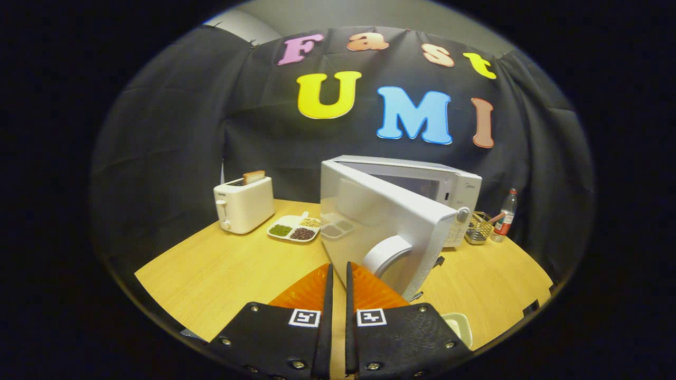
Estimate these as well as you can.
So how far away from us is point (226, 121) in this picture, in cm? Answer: The camera is 70.6 cm from point (226, 121).
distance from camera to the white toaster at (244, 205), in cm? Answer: 44.6 cm, roughly.
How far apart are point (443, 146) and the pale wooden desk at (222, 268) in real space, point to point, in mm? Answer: Around 916 mm, point to point.
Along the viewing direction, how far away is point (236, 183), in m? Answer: I'd estimate 0.475 m.
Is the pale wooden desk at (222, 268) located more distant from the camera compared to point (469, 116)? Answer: Nope
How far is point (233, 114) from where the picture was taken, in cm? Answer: About 70.9 cm.
